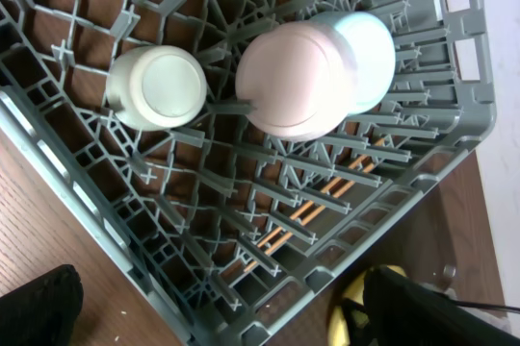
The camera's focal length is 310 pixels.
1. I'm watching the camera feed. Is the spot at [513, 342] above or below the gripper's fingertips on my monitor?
below
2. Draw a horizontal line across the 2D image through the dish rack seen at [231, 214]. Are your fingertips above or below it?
below
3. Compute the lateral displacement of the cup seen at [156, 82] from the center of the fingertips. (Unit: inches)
left by 1.8 in
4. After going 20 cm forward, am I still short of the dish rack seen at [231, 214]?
yep
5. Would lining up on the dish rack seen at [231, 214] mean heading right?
yep
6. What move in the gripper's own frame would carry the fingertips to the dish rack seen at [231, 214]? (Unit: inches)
right by 0.6 in, down by 5.1 in and forward by 9.3 in
